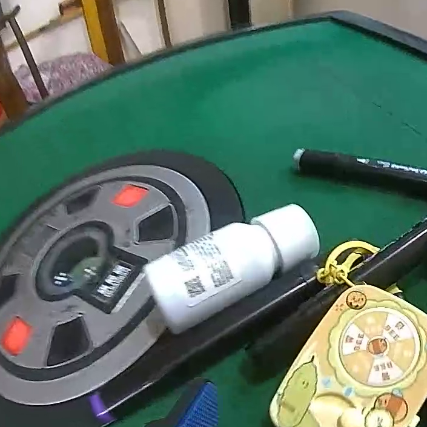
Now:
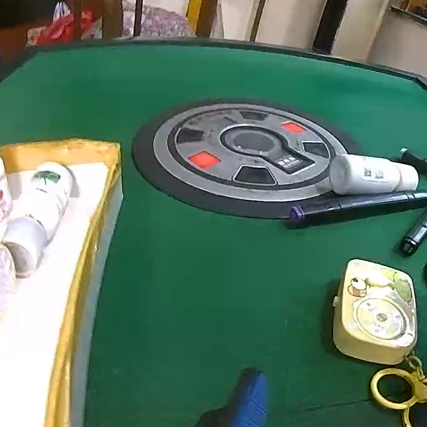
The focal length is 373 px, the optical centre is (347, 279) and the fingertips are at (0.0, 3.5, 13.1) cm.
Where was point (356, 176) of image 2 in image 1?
[174, 307]
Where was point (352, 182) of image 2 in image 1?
[173, 318]
